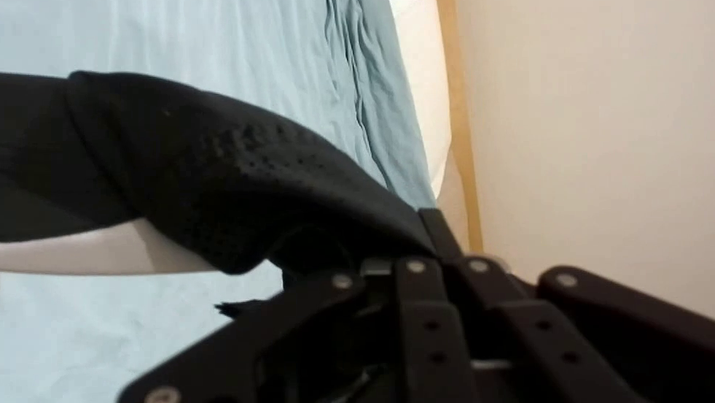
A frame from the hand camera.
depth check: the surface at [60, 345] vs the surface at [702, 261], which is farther the surface at [702, 261]
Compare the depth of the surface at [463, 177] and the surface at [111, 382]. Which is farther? the surface at [463, 177]
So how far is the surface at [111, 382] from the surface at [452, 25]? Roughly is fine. 1.3m
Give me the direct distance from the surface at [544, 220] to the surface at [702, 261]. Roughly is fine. 0.4m
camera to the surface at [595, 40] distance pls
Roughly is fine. 1.4m
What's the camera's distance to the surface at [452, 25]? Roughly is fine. 1.5m
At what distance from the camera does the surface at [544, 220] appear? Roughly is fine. 1.7m
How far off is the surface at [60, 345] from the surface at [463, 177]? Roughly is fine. 1.4m
